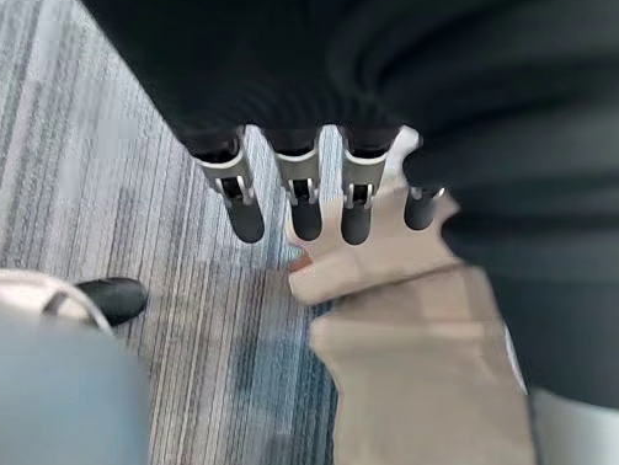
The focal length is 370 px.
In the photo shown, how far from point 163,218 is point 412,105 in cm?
54.1

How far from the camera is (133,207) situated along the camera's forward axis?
1.796 feet

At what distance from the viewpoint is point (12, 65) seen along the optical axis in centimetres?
54.0

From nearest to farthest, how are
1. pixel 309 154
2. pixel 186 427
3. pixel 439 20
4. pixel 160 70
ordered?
1. pixel 439 20
2. pixel 160 70
3. pixel 309 154
4. pixel 186 427

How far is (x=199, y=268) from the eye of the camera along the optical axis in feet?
1.82

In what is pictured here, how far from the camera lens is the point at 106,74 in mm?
572

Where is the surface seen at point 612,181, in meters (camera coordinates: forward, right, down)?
(0.050, 0.042, -0.007)

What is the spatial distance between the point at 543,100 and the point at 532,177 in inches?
0.41

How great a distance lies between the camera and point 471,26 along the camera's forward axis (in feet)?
0.17

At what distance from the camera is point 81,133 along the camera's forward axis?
547mm

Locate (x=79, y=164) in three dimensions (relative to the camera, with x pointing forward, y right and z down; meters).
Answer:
(0.538, -0.315, -0.091)

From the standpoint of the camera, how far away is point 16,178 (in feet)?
1.69

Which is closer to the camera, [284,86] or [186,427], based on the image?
[284,86]

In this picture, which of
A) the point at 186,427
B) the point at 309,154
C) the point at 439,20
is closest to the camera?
the point at 439,20

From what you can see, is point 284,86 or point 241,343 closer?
point 284,86

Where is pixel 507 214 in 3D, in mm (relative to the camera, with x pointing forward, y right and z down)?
(61, 33, -3)

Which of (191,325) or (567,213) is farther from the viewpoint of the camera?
(191,325)

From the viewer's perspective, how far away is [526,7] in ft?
0.15

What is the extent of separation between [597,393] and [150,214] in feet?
1.86

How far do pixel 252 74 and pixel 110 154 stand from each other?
0.55 meters

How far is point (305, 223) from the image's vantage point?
0.19 meters

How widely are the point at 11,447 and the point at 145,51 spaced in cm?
16.9

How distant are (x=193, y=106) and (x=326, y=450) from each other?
0.59 meters
